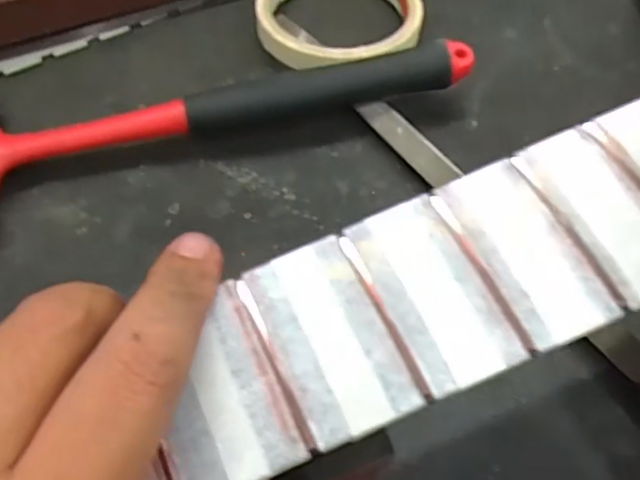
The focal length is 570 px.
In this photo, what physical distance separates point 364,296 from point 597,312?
0.056 meters

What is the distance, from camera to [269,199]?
0.916ft

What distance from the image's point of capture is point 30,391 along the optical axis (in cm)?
10.8

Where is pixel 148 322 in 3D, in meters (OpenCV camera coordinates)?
(-0.036, 0.017, 0.118)

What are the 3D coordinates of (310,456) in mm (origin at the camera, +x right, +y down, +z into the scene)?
(-2, 48, 126)

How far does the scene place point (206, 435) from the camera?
0.127m

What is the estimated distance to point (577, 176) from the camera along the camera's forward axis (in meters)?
0.155

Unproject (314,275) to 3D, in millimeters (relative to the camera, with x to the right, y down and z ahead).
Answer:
(-1, 9, 144)

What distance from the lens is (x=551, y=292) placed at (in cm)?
14.1

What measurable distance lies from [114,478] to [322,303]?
2.38 inches

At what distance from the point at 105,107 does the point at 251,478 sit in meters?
0.241

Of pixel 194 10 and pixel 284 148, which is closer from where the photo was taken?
pixel 284 148

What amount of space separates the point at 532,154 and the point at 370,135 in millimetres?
140

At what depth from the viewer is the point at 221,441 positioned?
127 mm

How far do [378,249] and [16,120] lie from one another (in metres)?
0.234

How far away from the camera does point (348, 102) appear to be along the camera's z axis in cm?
29.3

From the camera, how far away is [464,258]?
14.4 cm

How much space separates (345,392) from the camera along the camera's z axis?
131 millimetres

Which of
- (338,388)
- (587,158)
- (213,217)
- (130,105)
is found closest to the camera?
(338,388)

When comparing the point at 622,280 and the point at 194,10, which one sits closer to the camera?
the point at 622,280

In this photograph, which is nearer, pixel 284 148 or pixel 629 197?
pixel 629 197

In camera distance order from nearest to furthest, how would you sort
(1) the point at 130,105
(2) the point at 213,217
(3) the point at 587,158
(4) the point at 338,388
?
(4) the point at 338,388 < (3) the point at 587,158 < (2) the point at 213,217 < (1) the point at 130,105

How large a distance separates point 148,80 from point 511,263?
9.58 inches
